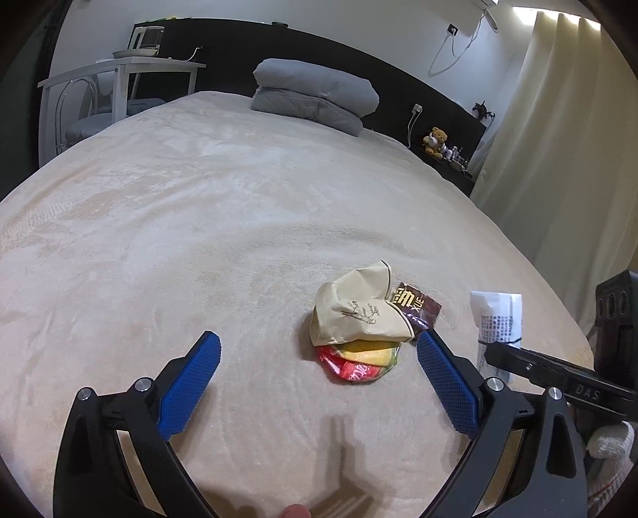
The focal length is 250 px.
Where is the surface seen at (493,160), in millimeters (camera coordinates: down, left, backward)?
(-854, -1400, -1498)

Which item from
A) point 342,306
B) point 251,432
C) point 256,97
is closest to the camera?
point 251,432

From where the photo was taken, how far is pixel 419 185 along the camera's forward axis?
0.759 m

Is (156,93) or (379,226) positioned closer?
(379,226)

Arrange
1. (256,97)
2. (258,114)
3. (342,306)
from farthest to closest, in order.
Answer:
(256,97), (258,114), (342,306)

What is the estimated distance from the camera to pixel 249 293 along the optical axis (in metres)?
0.211

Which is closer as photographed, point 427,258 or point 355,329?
point 355,329

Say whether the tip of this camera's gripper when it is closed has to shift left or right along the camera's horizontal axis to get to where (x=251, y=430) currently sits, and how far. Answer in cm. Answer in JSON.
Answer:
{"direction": "left", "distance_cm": 4.3}

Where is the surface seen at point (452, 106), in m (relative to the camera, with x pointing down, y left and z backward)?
(-1.369, -1.134, -1.550)

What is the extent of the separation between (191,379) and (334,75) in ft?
4.707

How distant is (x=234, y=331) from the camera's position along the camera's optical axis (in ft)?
0.583

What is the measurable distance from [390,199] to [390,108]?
1516 millimetres

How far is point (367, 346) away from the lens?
19.4cm

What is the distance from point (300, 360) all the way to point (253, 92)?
5.759ft

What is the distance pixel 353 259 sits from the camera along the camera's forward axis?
0.299 meters

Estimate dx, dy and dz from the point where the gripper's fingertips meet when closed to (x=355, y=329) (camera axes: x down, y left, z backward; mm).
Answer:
(12, -26, -47)

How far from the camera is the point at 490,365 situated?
0.486 ft

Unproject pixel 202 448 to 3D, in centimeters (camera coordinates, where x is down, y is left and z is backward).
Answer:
(10.8, 7.0, -10.4)

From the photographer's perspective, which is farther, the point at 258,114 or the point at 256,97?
the point at 256,97

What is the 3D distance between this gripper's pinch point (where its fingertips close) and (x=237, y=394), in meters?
0.076

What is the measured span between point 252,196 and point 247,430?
289 millimetres

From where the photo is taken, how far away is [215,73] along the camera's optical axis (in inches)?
45.97

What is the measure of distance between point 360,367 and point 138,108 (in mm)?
1603

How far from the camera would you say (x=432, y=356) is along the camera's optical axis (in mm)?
93

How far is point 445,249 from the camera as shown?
1.382 ft

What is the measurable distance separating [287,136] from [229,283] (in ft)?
2.110

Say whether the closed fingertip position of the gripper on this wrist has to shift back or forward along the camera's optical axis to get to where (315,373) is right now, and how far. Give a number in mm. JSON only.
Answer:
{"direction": "forward", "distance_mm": 48}
